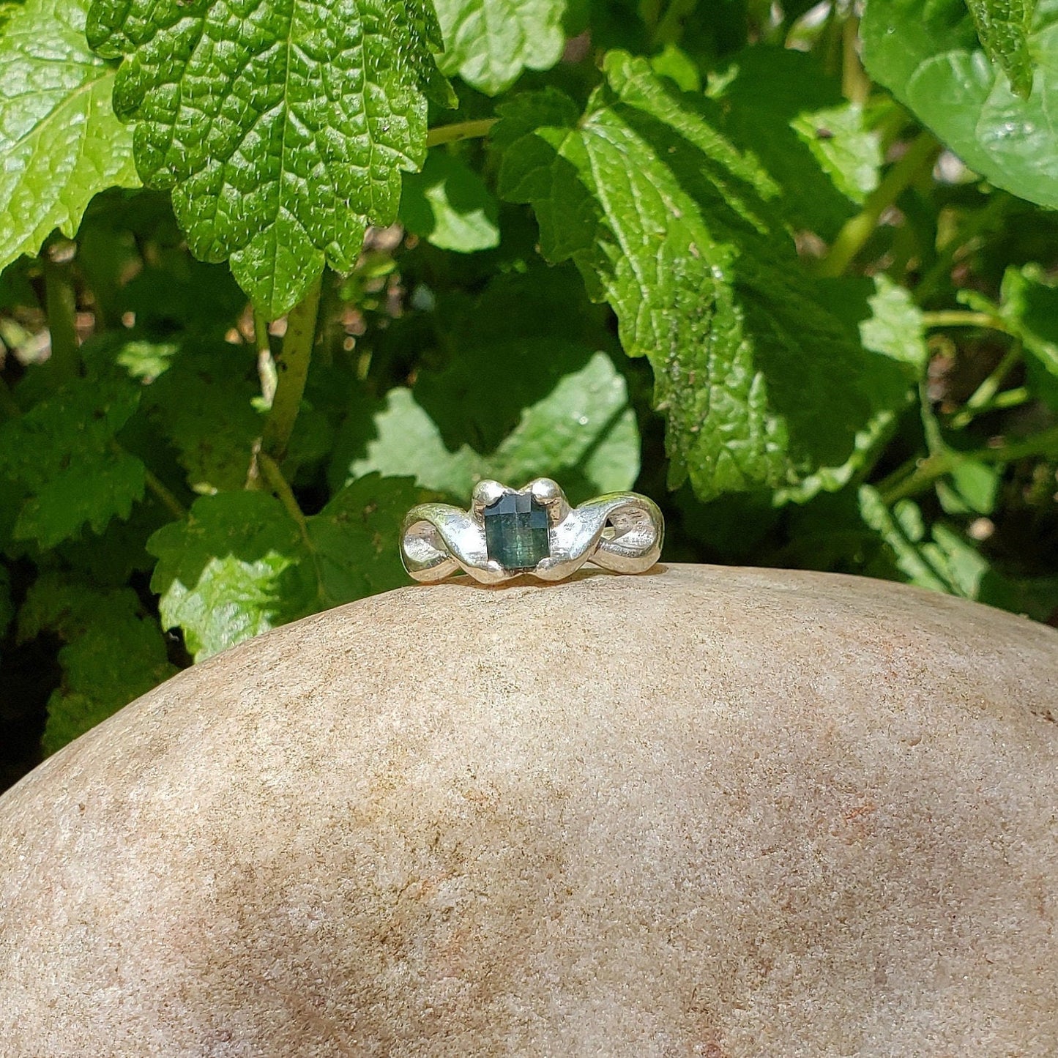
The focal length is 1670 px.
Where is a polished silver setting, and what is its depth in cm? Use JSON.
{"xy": [570, 534], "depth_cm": 13.3}
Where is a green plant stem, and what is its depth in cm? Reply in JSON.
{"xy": [292, 373], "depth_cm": 14.7}
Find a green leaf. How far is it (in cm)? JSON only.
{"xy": [697, 282], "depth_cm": 14.1}
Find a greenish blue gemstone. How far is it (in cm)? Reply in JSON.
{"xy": [516, 531], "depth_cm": 13.2}
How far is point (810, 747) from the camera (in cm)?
12.0
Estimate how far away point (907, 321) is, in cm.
17.1
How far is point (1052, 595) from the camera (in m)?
0.184
